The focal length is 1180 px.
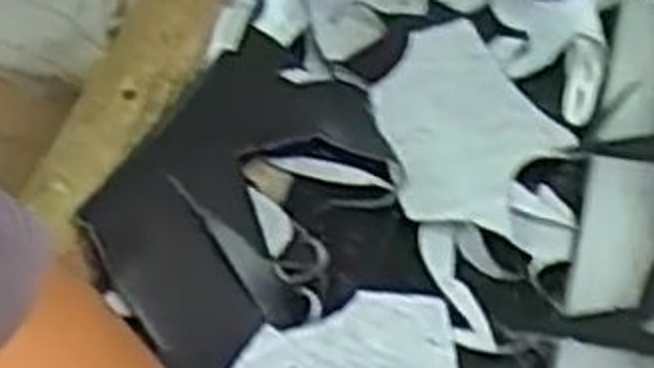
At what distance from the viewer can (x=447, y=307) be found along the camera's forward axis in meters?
0.540

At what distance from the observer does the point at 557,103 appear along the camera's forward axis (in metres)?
0.621

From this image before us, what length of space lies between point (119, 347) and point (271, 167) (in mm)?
191

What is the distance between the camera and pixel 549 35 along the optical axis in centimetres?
64.5

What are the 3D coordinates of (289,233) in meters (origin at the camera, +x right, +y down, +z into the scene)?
(-0.016, 0.022, 0.530)

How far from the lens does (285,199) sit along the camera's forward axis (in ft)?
1.826

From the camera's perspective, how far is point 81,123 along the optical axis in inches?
20.71

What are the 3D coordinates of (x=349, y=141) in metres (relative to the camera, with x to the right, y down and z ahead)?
(0.011, -0.020, 0.562)

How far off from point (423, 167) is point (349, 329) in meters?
0.106

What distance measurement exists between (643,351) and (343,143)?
0.554ft

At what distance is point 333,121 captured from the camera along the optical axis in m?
0.564

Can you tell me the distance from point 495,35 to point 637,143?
0.370 ft

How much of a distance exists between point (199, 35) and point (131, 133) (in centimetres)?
7.3

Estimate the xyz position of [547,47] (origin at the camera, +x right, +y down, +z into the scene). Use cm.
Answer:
(12.0, -7.5, 63.9)

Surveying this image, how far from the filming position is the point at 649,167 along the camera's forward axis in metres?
0.562

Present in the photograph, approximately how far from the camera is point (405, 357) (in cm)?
51.6

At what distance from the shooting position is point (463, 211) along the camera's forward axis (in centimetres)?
56.7

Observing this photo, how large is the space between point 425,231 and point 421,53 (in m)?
0.105
